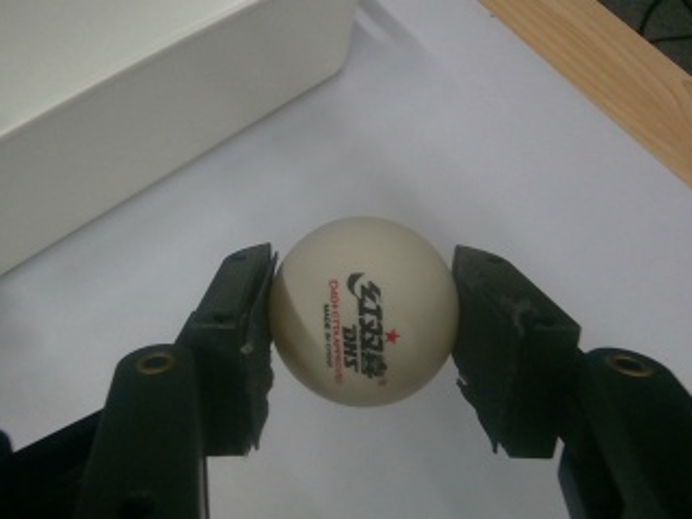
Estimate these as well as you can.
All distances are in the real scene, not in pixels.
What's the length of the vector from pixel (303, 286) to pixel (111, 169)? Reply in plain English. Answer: Looks like 7.3 inches.
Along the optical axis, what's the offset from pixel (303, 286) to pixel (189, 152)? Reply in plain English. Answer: Just about 6.9 inches.
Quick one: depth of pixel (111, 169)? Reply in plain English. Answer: I'd say 9.1 inches.
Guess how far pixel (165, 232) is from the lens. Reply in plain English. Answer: Depth: 10.4 inches.
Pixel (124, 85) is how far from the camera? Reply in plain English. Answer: The depth is 7.6 inches.
